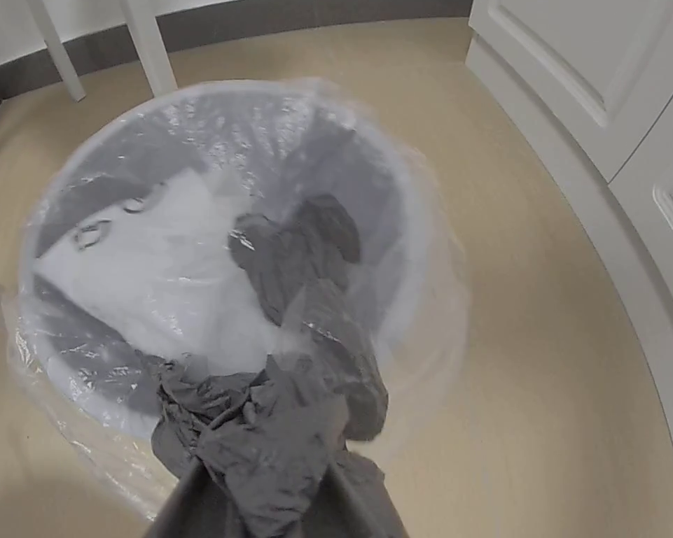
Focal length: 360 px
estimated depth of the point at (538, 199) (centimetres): 52
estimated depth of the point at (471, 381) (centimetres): 40
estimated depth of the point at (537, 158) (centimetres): 56
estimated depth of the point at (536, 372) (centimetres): 40
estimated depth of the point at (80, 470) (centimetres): 31
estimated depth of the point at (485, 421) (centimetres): 38
